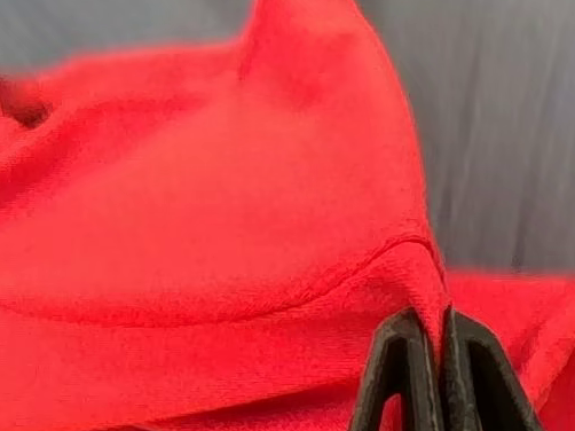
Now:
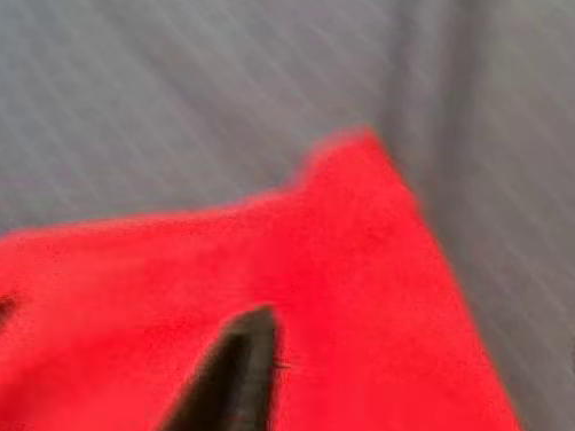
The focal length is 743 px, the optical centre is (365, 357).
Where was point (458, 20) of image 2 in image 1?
out of view
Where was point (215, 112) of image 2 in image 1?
out of view
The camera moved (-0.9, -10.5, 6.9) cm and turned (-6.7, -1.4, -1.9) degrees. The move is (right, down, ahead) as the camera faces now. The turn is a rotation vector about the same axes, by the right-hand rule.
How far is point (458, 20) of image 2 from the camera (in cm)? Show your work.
In image 1: out of view, so can't triangulate
Estimated depth ≈ 17.3 cm
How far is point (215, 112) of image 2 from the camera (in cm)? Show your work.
In image 1: out of view, so can't triangulate
Estimated depth ≈ 18.7 cm
